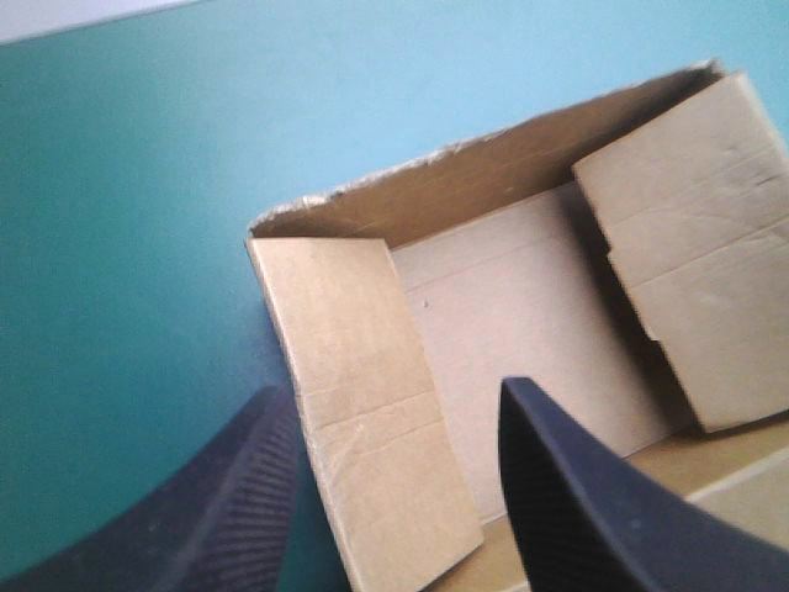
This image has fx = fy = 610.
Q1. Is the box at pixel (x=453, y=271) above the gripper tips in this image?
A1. yes

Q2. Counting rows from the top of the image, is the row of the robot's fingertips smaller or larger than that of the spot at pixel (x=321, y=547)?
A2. smaller

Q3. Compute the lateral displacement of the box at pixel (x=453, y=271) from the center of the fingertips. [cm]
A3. right 4.3

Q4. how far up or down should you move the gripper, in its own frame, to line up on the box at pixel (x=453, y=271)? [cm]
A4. down 7.5

